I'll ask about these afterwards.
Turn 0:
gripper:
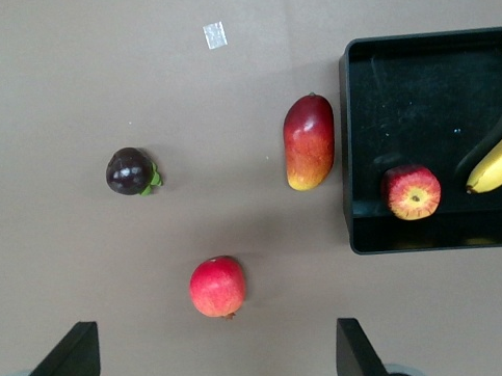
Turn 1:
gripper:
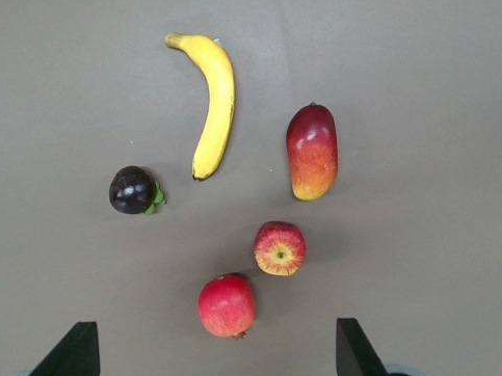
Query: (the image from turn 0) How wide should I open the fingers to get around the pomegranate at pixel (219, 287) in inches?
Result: 3.0
